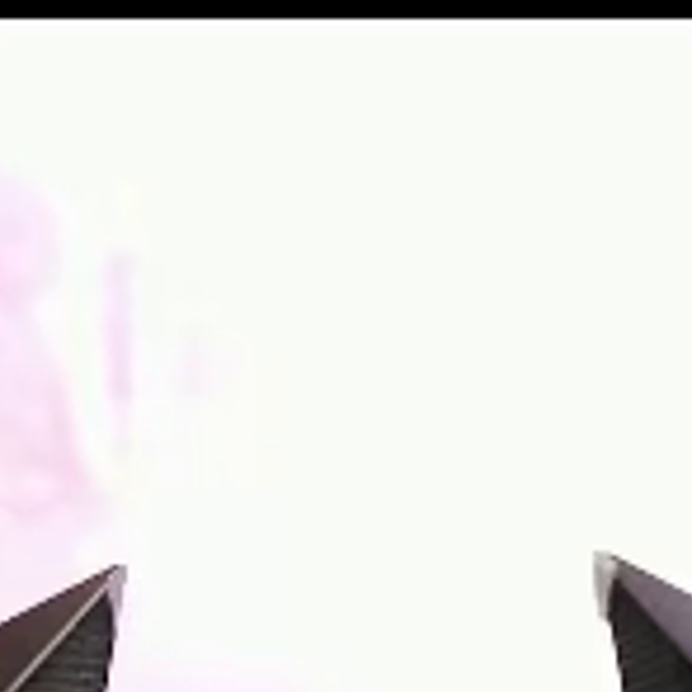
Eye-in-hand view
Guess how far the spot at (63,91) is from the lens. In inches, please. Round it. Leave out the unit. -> 13
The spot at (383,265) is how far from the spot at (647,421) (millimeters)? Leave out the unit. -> 82
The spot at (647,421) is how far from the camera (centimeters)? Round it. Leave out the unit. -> 30
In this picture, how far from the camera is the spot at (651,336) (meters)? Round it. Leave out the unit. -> 0.30
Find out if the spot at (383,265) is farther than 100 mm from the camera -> yep
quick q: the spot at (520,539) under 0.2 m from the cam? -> nope
